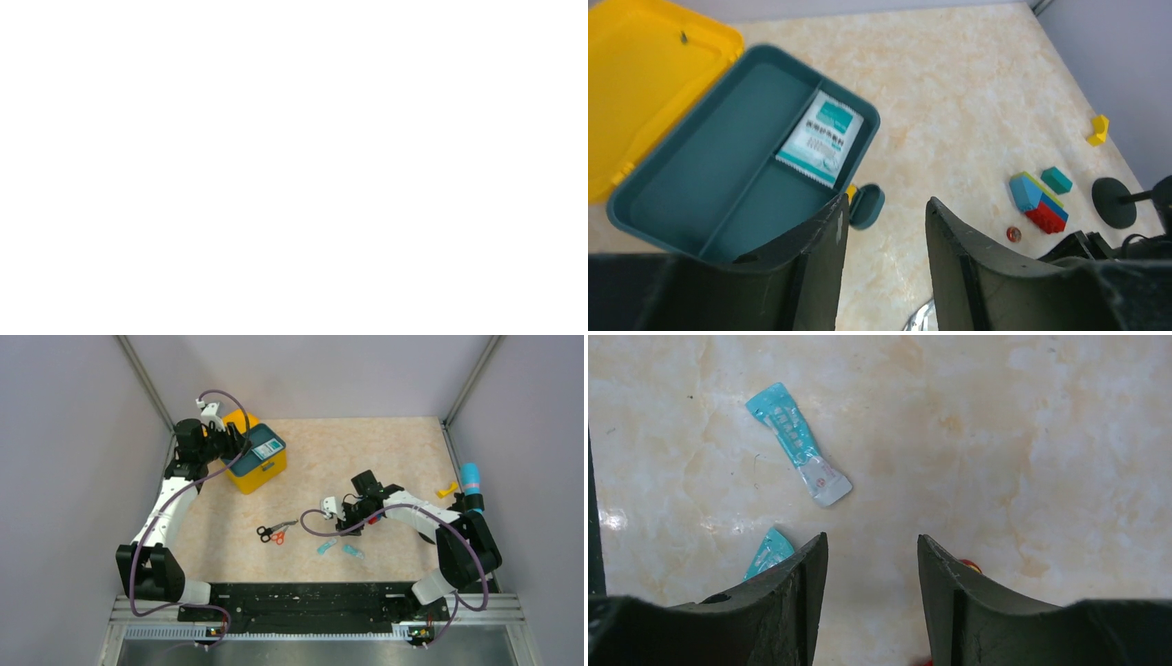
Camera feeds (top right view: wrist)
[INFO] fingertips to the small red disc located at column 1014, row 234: 42.3 centimetres
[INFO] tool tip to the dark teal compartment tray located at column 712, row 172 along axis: 8.9 centimetres
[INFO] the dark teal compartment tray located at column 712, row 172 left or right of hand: left
